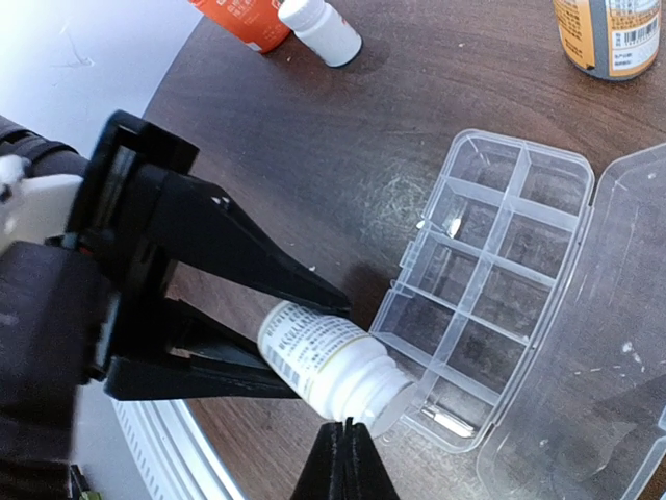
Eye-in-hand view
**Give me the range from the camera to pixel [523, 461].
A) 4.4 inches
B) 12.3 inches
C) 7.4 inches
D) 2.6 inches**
A

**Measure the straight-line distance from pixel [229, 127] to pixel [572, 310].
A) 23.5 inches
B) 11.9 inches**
B

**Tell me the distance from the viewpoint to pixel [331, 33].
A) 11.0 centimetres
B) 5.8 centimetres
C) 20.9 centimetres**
C

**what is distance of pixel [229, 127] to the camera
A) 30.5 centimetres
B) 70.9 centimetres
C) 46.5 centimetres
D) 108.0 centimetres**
A

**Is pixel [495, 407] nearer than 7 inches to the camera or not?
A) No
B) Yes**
B

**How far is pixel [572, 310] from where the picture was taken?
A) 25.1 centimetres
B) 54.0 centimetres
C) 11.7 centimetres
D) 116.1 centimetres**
C

